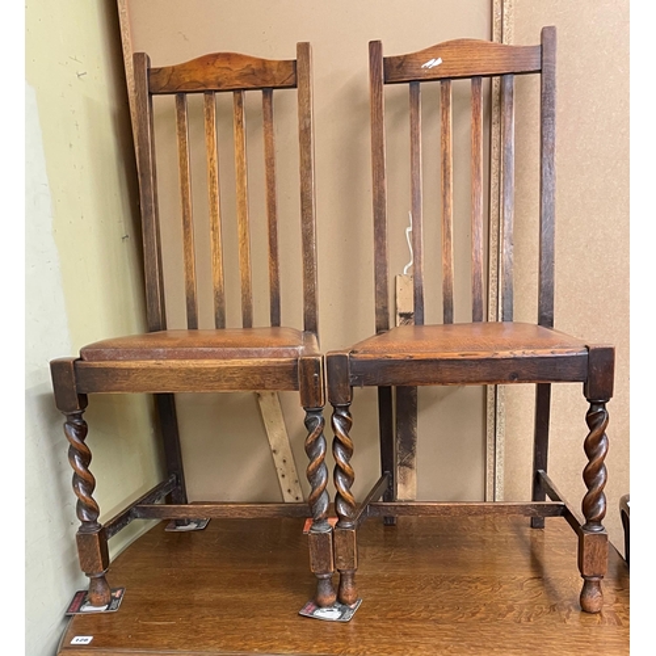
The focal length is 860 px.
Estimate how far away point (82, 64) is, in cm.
185.2
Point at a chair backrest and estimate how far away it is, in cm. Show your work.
Position in the image: (445, 72)
Opposite edges: (463, 41), (474, 319)
Size in the image = sqrt((474 - 463)^2 + (319 - 41)^2) = 278 px
Physical size ≈ 58.5 cm
Distance from the camera = focal length * physical size / size in the image = 860 * 58.5 / 278 = 181.0 cm
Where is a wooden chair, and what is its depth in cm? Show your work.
Position in the image: (479, 335)
Opposite edges: (459, 40), (479, 512)
Size in the image = sqrt((479 - 459)^2 + (512 - 40)^2) = 472 px
Physical size ≈ 85.5 cm
Distance from the camera = focal length * physical size / size in the image = 860 * 85.5 / 472 = 155.8 cm
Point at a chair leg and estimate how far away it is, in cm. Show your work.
Position in the image: (594, 509)
Opposite edges: (592, 612), (597, 402)
Size in the image = sqrt((597 - 592)^2 + (612 - 402)^2) = 210 px
Physical size ≈ 37.4 cm
Distance from the camera = focal length * physical size / size in the image = 860 * 37.4 / 210 = 153.2 cm
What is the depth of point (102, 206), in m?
1.912
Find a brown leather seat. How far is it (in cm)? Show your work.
Position in the image: (470, 340)
Opposite edges: (354, 345), (583, 343)
Size in the image = sqrt((583 - 354)^2 + (345 - 343)^2) = 229 px
Physical size ≈ 41.2 cm
Distance from the camera = focal length * physical size / size in the image = 860 * 41.2 / 229 = 154.7 cm
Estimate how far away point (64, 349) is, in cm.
174.2
